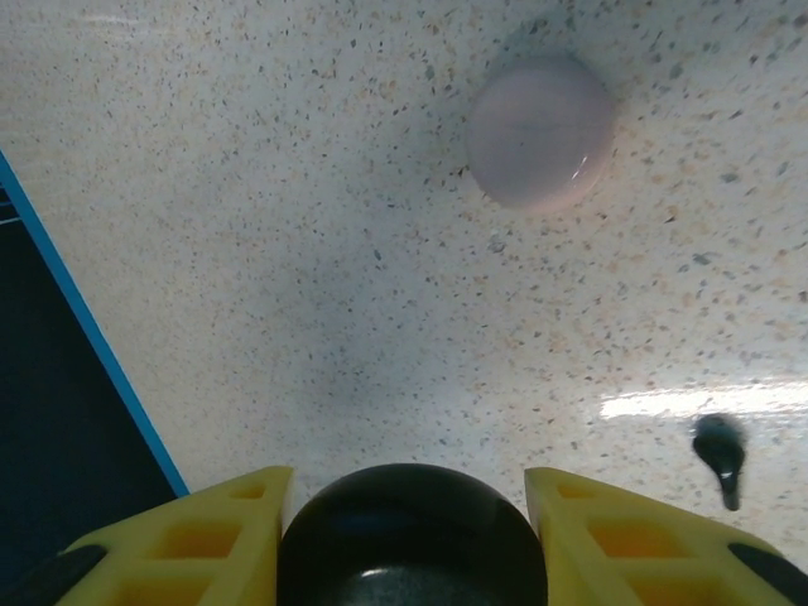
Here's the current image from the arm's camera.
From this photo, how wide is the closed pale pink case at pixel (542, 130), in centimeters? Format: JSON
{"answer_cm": 5}
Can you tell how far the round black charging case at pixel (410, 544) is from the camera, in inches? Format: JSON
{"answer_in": 3}
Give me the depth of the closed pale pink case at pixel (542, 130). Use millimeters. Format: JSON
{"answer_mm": 154}
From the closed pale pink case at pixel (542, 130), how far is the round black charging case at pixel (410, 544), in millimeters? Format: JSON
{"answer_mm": 129}
